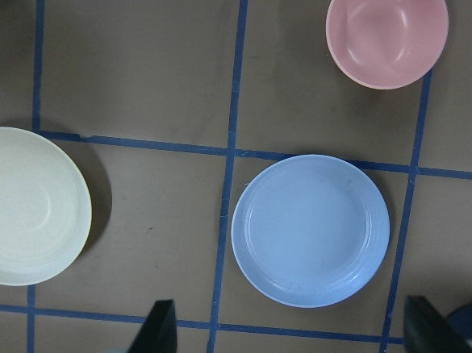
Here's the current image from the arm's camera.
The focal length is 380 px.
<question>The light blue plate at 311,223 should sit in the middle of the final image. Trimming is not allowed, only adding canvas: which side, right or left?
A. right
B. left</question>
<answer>A</answer>
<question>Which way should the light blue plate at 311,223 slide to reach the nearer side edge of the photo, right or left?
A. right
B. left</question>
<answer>A</answer>
